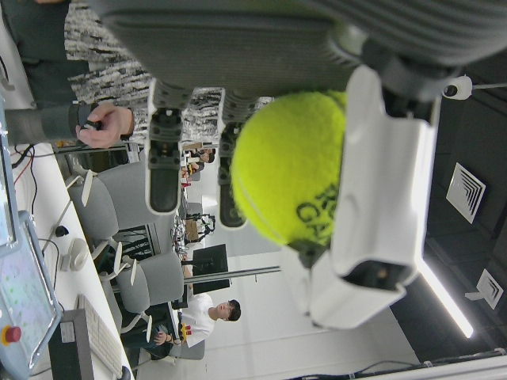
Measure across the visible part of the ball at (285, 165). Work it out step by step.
Physical size ≈ 4.1 cm
Edges: (277, 242), (294, 93)
Apparent size = √((294 − 277)² + (242 − 93)²) = 150 px
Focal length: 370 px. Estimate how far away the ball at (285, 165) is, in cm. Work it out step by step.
Depth = focal length × physical size ÷ apparent size = 370 × 4.1 ÷ 150 = 10.1 cm
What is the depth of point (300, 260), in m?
0.09
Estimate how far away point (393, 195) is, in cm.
6.7
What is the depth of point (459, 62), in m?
0.06
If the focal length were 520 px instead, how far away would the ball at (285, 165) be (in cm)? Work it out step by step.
Depth = focal length × physical size ÷ apparent size = 520 × 4.1 ÷ 150 = 14.2 cm
